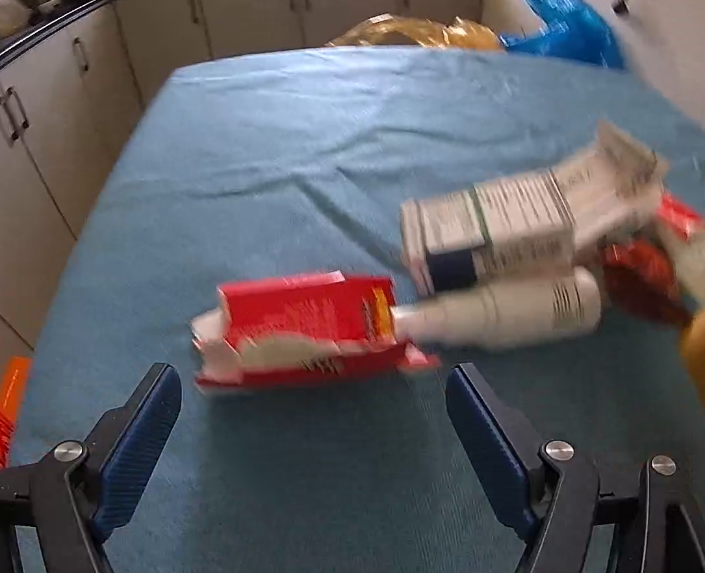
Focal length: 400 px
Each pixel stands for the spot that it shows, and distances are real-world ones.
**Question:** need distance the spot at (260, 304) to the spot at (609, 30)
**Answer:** I get 93.0 cm.

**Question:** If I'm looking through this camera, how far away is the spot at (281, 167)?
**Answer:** It's 25.9 cm away.

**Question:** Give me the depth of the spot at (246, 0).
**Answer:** Roughly 114.5 cm from the viewpoint.

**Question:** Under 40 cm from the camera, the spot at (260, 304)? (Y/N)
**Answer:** Y.

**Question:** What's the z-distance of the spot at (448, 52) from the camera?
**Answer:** Somewhere near 42.2 cm.

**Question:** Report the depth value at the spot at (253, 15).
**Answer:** Close to 119.4 cm.

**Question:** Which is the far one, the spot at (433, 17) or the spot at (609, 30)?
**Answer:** The spot at (433, 17).

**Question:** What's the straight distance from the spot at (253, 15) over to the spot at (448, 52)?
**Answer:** Roughly 115.3 cm.

